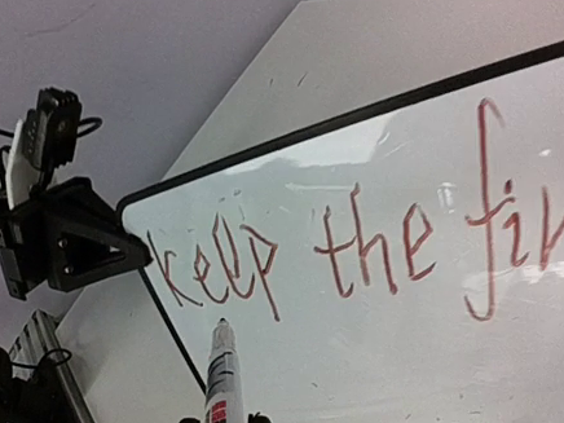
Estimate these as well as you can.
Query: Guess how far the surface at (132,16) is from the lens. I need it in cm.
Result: Estimated at 59.4 cm.
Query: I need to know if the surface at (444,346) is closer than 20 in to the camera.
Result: yep
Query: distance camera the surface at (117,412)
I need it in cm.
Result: I'd estimate 45.2 cm.
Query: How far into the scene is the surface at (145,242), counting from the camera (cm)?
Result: The surface at (145,242) sits about 27.9 cm away.
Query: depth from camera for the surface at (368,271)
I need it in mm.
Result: Close to 218 mm.
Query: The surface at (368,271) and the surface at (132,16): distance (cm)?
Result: roughly 55.9 cm
